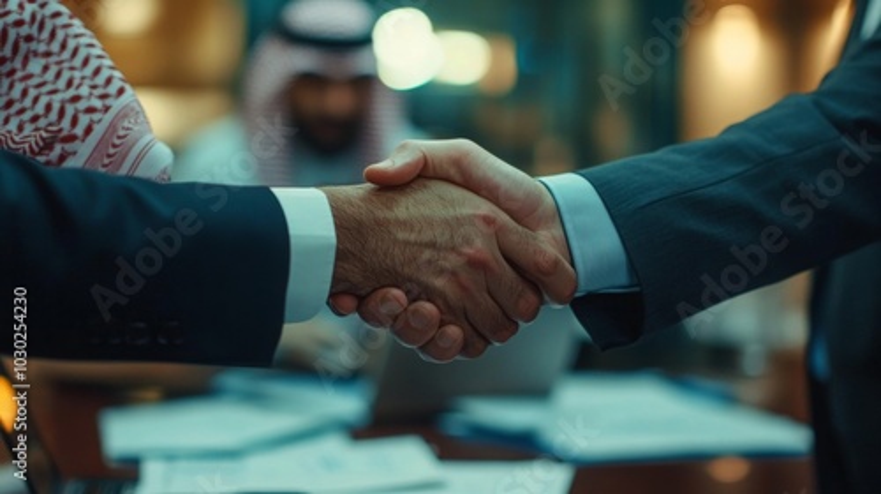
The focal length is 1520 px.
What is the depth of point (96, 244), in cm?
121.6
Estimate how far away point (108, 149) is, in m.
1.286
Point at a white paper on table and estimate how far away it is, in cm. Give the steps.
Position in the image: (658, 424)
Edges: (541, 424), (809, 434)
Size in pixels = √((809 - 541)² + (434 - 424)²) = 268 px
Actual size ≈ 30.5 cm
Distance from the camera = focal length · actual size / size in pixels = 1520 · 30.5 / 268 = 173.0 cm
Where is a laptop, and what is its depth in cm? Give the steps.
Position in the image: (476, 374)
Edges: (374, 399), (584, 339)
Size in pixels = √((584 - 374)² + (399 - 339)²) = 218 px
Actual size ≈ 25.7 cm
Distance from the camera = focal length · actual size / size in pixels = 1520 · 25.7 / 218 = 179.2 cm
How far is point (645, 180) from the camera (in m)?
1.406
